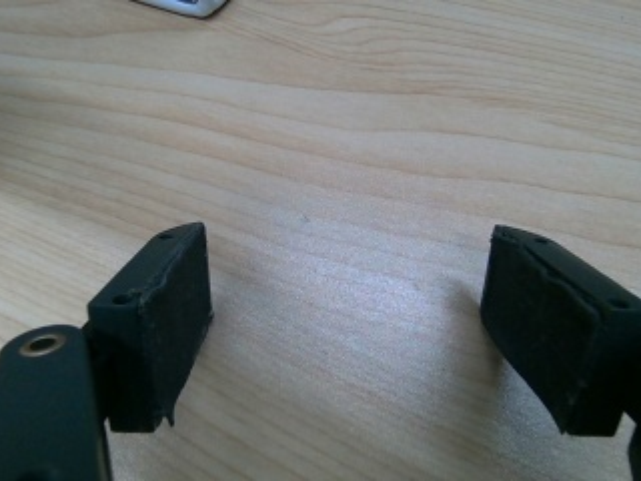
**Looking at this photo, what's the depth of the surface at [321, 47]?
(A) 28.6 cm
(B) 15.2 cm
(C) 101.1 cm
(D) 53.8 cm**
(B) 15.2 cm

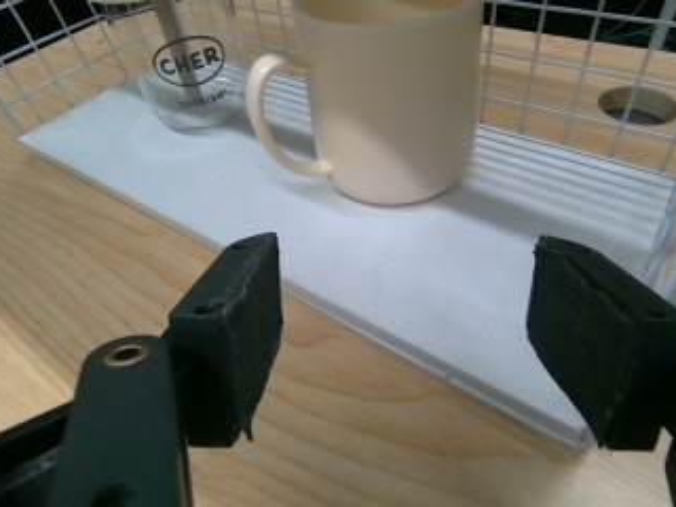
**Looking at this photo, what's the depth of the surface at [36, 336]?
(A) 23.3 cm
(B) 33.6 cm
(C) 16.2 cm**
(A) 23.3 cm

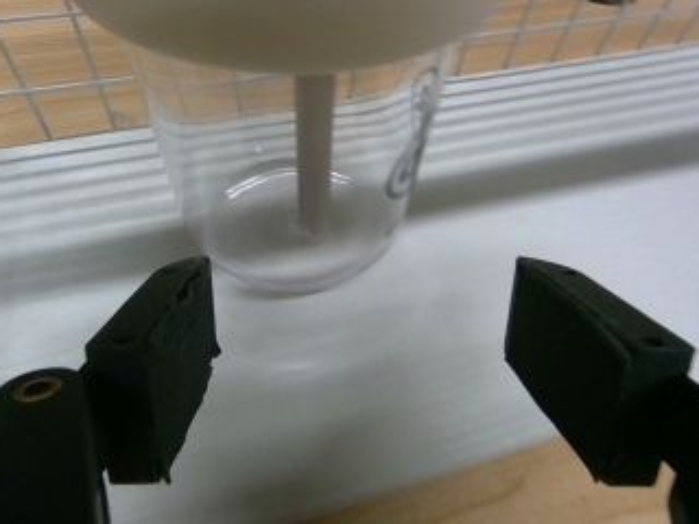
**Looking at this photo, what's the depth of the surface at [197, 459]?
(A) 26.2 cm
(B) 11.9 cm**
(B) 11.9 cm

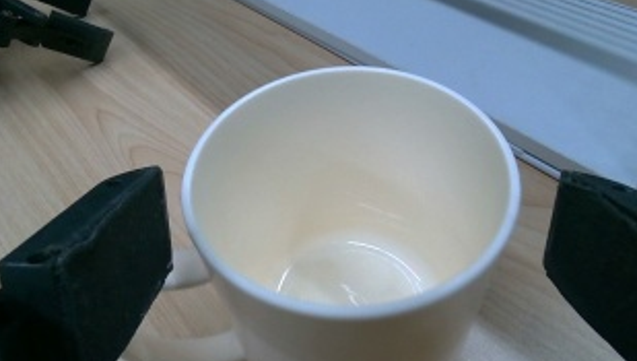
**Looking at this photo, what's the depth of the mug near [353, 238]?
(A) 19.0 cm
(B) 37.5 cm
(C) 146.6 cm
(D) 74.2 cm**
(A) 19.0 cm

